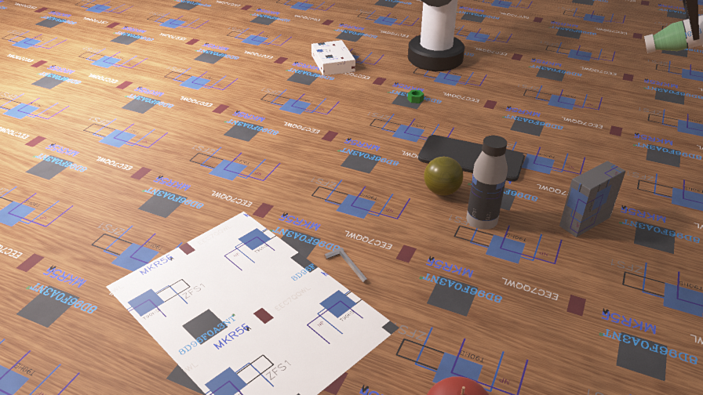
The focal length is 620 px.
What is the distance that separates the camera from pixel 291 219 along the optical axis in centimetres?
87.5

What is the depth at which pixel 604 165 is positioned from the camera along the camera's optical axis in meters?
0.837

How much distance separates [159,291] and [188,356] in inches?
4.43

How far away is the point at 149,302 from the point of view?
751 mm

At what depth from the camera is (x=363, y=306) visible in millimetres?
747

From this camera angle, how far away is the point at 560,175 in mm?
958

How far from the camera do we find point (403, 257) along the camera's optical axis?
32.03 inches

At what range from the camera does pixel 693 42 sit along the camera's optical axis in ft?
3.411

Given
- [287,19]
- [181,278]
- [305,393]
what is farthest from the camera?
[287,19]

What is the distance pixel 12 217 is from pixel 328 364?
514mm

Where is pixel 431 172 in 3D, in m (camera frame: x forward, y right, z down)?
(0.889, 0.113, -0.035)

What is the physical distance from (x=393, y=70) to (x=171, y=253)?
24.33 inches

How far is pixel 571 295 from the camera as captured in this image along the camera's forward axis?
2.496 ft

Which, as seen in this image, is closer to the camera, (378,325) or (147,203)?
(378,325)

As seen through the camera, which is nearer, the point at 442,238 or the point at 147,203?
the point at 442,238

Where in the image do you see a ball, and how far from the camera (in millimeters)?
(443, 175), 880 millimeters

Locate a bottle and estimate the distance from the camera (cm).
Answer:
[488,183], 81.1 cm

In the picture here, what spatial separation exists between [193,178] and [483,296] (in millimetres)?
469

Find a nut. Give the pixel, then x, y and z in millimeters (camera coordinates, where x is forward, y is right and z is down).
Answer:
[415, 96], at (1126, 115, -182)

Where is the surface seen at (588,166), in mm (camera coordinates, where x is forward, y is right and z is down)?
(978, 371, -48)
